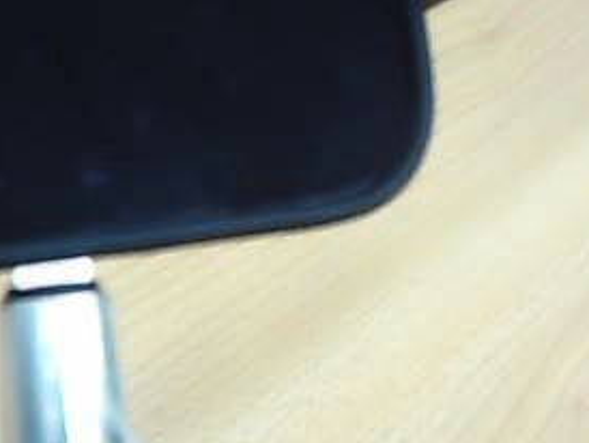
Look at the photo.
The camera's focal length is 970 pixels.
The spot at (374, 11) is 11.1 centimeters above the work surface.
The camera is 16.8 centimeters above the work surface.
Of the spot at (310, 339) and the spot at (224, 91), the spot at (310, 339) is lower.
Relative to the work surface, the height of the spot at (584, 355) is 0.0 centimeters.
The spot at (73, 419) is 9.3 centimeters above the work surface.
